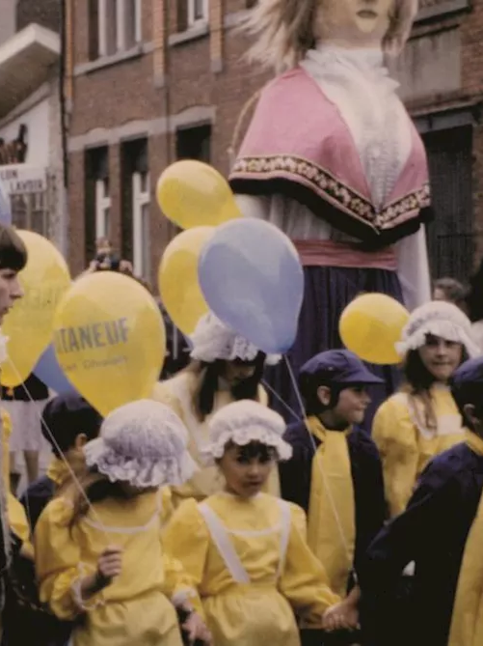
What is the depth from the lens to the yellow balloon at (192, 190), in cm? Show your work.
Edge pixels: (155, 196), (234, 196)
Physical span parallel to the image plane: about 32.5 cm
Span in the image = 234 - 155 = 79 px
Focal length: about 1920 px
Distance from the camera = focal length * physical span / span in the image = 1920 * 32.5 / 79 = 789.9 cm
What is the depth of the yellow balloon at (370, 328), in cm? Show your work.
Edge pixels: (374, 292), (374, 364)
Physical span parallel to the image plane: about 27.0 cm
Span in the image = 364 - 292 = 72 px
Distance from the camera = focal length * physical span / span in the image = 1920 * 27.0 / 72 = 720.0 cm
